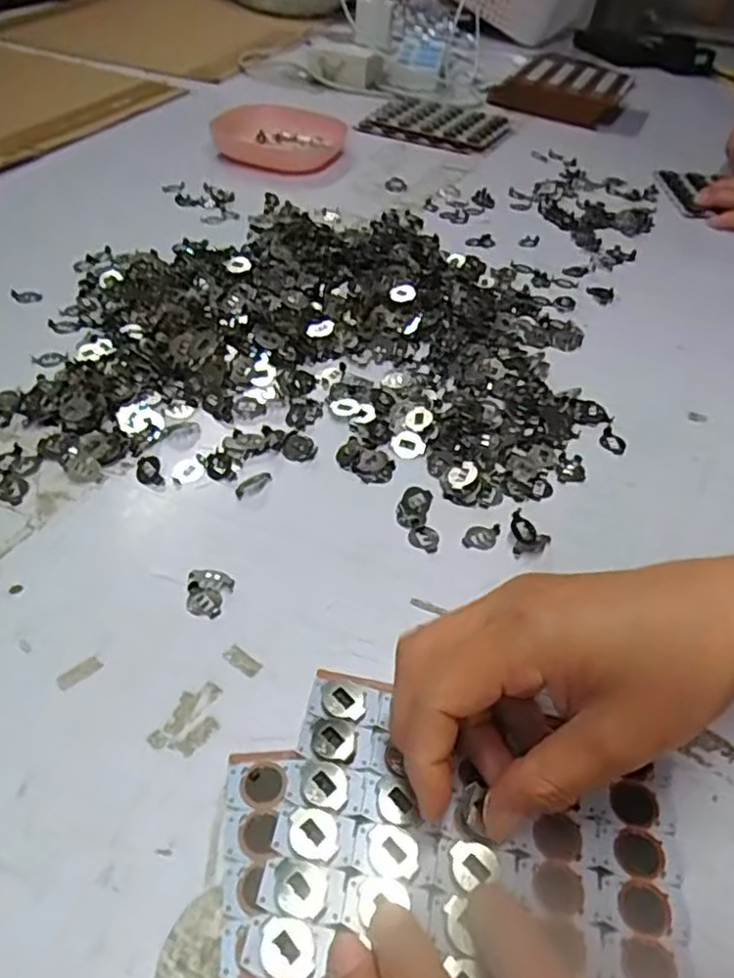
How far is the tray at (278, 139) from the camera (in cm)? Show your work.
Opposite edges: (210, 127), (344, 149)
True size ≈ 14.9 cm
Size in pixels = √((344 - 210)² + (149 - 127)²) = 136 px
Focal length ≈ 680 px
Distance = focal length × true size / size in pixels = 680 × 14.9 / 136 = 74.5 cm
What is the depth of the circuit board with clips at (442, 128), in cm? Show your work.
Opposite edges: (368, 115), (506, 135)
True size ≈ 17.4 cm
Size in pixels = √((506 - 368)² + (135 - 115)²) = 139 px
Distance = focal length × true size / size in pixels = 680 × 17.4 / 139 = 85.1 cm
